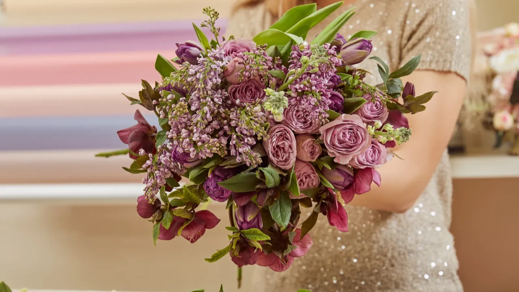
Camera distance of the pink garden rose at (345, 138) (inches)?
approx. 28 inches
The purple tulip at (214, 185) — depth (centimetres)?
approx. 75 centimetres
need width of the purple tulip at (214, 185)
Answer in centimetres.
approx. 4 centimetres
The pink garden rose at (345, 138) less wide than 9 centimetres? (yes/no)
yes
